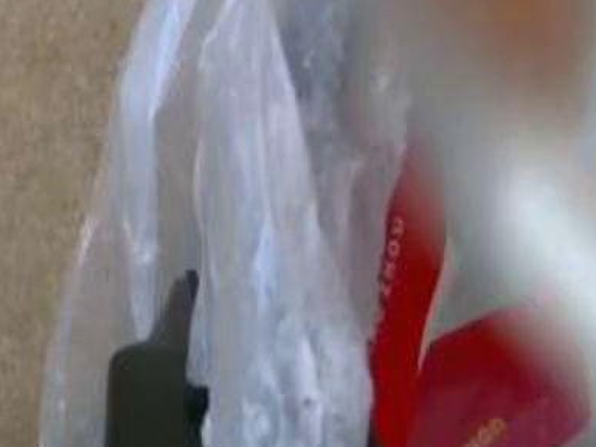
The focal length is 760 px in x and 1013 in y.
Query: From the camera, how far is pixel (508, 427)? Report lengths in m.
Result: I'd say 0.223m.
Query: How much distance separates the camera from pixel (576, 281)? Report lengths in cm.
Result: Its depth is about 23.9cm.
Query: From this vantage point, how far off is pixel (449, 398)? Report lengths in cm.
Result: I'd estimate 22.6cm.
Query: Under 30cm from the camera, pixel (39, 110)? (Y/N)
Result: N.
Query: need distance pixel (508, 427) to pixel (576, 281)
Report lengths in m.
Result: Approximately 0.040m.
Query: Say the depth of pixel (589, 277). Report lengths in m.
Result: 0.237m.
